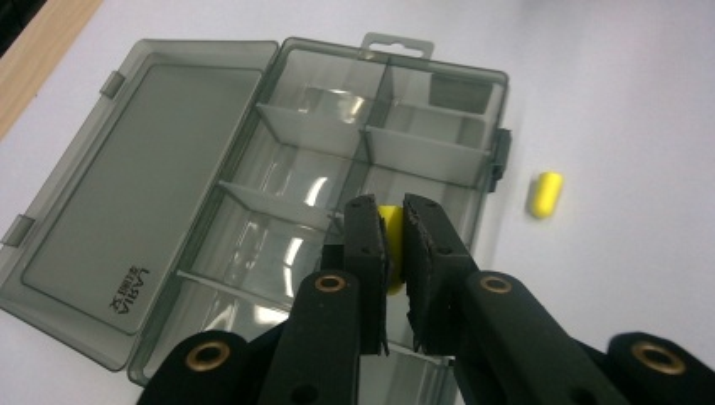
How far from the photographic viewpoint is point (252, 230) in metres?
0.220

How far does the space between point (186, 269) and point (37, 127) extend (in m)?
0.202

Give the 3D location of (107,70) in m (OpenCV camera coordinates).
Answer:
(-0.198, -0.105, 0.287)

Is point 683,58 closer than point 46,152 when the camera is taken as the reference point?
Yes

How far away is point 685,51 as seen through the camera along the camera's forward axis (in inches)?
9.05

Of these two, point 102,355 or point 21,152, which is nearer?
point 102,355

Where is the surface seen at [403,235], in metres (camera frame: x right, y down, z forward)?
(0.013, 0.009, 0.102)

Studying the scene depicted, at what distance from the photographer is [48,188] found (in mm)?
247

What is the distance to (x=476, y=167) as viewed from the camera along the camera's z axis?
18.8cm

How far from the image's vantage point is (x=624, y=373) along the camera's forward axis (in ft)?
0.173

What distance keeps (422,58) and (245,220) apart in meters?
0.139

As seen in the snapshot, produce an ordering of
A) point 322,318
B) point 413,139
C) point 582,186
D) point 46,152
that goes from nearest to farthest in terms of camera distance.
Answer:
point 322,318, point 413,139, point 582,186, point 46,152

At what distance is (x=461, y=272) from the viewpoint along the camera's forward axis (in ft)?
0.249

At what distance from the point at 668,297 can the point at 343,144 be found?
18.7 cm

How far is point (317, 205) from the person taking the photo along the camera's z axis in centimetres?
22.2

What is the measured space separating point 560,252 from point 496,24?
163 mm

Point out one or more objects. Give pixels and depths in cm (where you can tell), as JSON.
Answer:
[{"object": "yellow plug", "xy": [388, 221]}, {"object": "open organizer box", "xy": [279, 178], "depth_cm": 23.1}]

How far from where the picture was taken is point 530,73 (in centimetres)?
23.8
